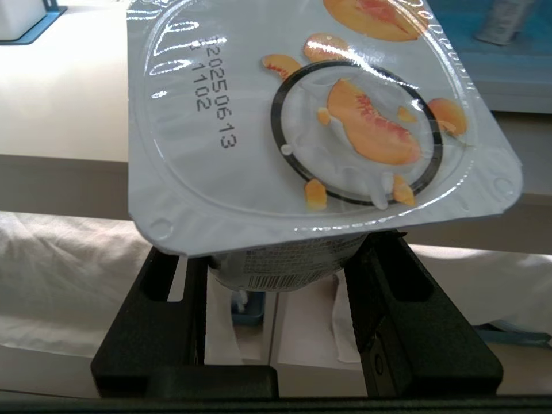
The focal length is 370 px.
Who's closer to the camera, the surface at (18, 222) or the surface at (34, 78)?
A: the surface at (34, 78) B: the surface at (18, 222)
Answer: A
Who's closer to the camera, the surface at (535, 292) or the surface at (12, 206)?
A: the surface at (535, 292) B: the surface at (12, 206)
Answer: B
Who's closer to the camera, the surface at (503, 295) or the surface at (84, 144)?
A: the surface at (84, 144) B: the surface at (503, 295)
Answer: A
